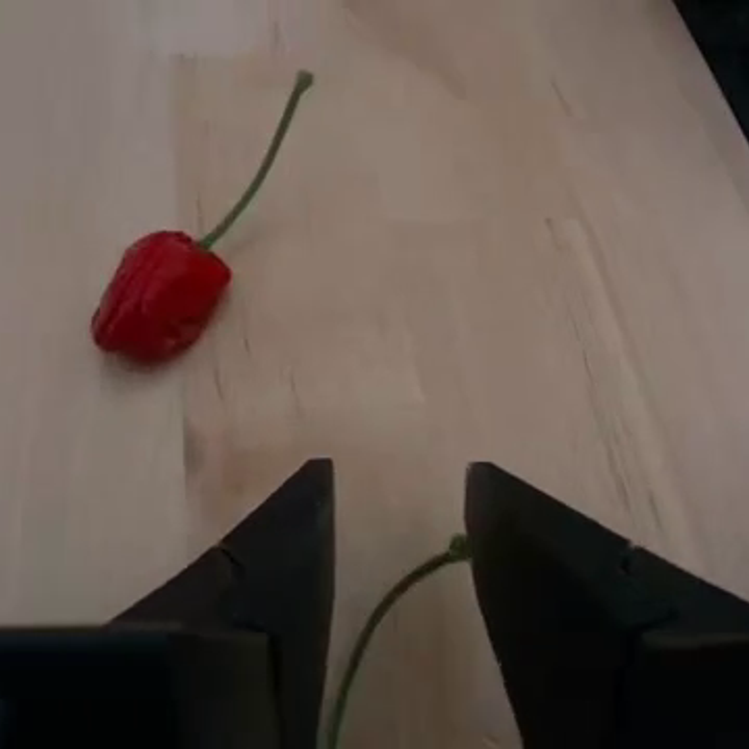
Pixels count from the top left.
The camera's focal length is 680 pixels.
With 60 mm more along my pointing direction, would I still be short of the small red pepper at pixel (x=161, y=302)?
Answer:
no
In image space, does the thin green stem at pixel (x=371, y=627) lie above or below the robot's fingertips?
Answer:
below
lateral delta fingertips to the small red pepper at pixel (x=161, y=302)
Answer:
4.3 cm to the left
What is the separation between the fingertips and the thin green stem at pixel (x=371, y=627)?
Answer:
2.3 cm
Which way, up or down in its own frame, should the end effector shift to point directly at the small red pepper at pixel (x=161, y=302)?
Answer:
up
